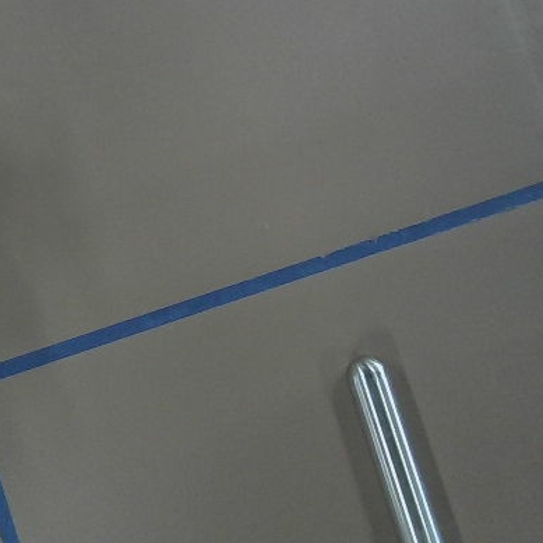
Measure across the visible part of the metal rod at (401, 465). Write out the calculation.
Physical span ≈ 2.2 cm
Edges: (379, 472), (415, 461)
Span in the image = √((415 − 379)² + (472 − 461)²) = 38 px
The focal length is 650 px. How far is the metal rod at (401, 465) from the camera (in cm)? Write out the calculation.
Distance = focal length × physical span / span in the image = 650 × 2.2 / 38 = 37.6 cm
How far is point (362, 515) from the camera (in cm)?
38.9
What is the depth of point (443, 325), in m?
0.396
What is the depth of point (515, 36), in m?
0.405
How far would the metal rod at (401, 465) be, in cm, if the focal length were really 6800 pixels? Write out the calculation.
Distance = focal length × physical span / span in the image = 6800 × 2.2 / 38 = 393.7 cm
